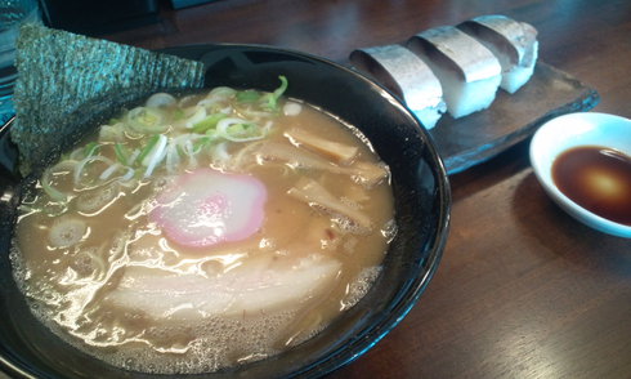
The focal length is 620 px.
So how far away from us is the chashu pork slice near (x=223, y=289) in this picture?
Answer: Approx. 25.2 centimetres.
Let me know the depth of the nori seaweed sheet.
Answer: Approx. 31.2 centimetres.
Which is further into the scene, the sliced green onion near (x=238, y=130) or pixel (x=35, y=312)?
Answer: The sliced green onion near (x=238, y=130).
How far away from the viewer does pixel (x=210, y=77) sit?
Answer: Approx. 34.3 centimetres.
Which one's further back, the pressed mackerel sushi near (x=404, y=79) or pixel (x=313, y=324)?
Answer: The pressed mackerel sushi near (x=404, y=79).
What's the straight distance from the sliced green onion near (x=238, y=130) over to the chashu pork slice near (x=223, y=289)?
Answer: Approx. 9.9 centimetres.
